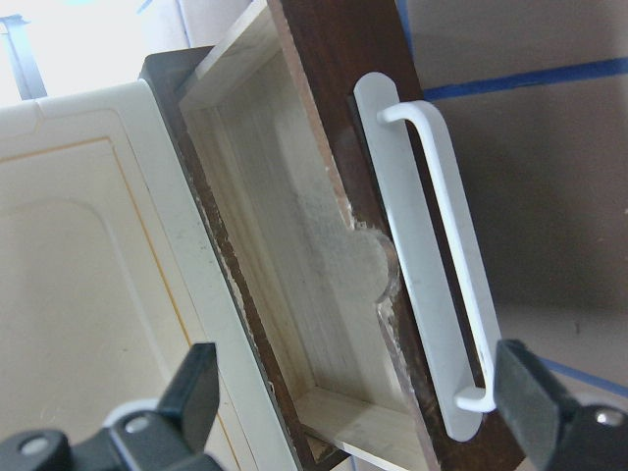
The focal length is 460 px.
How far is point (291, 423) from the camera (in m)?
0.345
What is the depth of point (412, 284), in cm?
23.5
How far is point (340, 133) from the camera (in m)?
0.224
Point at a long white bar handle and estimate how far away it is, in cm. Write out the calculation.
Position in the image: (385, 115)
Edge pixels: (393, 82), (481, 411)
Apparent span = √((481 - 393)² + (411 - 82)²) = 341 px
Real span ≈ 17.4 cm
Depth = focal length × real span / apparent span = 460 × 17.4 / 341 = 23.5 cm
